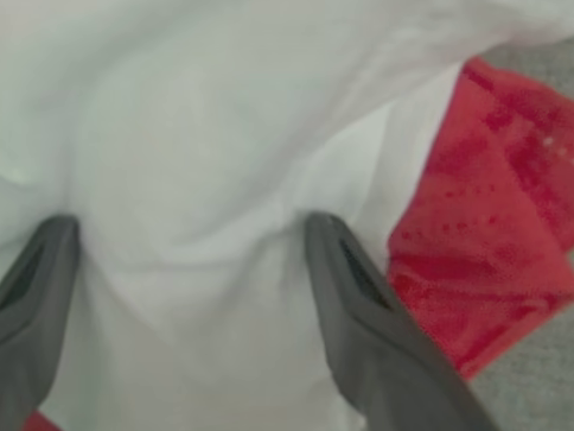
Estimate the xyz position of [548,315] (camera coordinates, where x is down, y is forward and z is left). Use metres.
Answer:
(0.015, 0.100, -0.040)

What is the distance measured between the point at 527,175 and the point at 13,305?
80 millimetres

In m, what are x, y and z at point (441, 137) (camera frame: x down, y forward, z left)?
(-0.013, 0.100, -0.025)

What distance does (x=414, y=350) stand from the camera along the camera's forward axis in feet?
0.26

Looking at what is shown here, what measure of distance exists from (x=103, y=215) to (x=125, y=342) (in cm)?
2.2

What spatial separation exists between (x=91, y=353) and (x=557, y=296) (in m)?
0.07

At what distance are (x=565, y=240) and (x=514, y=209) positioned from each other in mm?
13

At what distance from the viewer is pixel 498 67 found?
106 millimetres

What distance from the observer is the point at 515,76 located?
10.0cm

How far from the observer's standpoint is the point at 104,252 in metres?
0.09

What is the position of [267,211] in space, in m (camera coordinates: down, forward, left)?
(-0.001, 0.099, 0.003)

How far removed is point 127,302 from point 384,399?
0.142ft

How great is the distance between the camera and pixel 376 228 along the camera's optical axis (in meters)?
0.10

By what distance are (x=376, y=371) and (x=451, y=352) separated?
0.03 meters

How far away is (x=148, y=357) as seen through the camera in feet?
0.32

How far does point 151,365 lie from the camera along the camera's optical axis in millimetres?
97

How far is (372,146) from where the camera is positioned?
0.10m

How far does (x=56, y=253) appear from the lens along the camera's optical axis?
8.6cm
